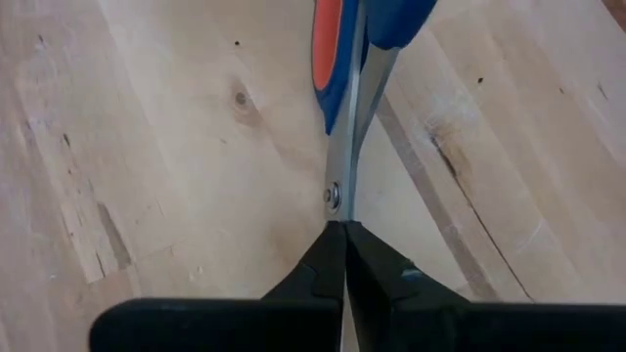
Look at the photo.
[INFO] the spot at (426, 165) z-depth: 133 millimetres
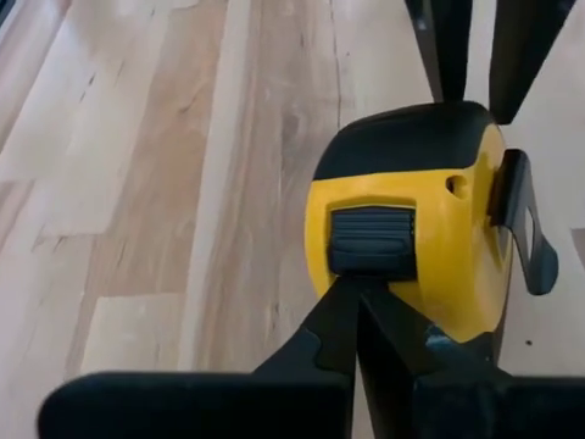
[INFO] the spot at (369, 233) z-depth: 99 millimetres
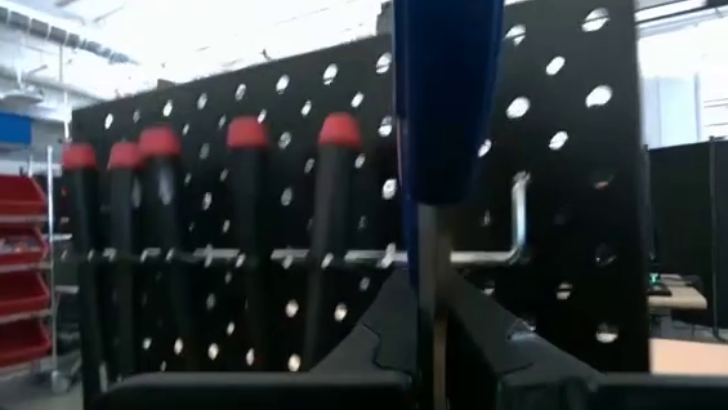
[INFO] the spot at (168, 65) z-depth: 3907 millimetres
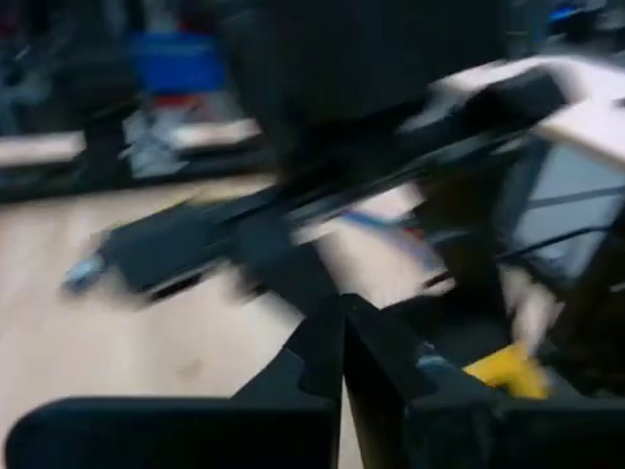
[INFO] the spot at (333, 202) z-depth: 151 millimetres
